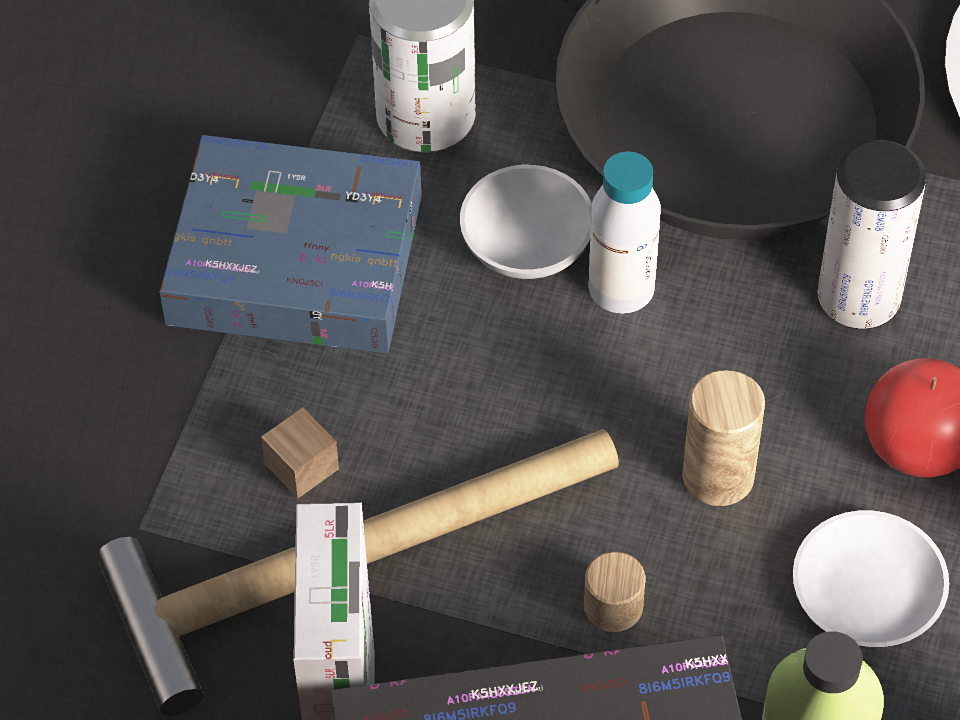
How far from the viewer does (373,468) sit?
5.618 ft

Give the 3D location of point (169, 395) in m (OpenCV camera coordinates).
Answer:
(-0.194, 0.022, 1.744)

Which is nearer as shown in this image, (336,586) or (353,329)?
(336,586)

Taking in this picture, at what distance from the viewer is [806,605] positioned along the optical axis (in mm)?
1638

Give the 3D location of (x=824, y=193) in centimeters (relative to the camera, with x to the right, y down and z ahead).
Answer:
(22.4, -10.8, 182.0)

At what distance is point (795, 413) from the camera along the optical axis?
1732 mm

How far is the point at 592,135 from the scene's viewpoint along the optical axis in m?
1.837

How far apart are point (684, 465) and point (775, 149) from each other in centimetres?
26.1

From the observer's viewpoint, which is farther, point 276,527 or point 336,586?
point 276,527

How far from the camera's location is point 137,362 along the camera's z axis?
1.758 m

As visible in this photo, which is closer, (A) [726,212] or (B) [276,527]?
(B) [276,527]

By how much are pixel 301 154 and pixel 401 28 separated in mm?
112

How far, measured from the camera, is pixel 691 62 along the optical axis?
6.171 feet

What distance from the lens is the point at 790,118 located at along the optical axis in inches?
72.99

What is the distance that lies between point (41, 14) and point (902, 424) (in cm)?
66.8

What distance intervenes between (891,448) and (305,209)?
1.312 ft

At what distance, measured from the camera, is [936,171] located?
183.5 centimetres
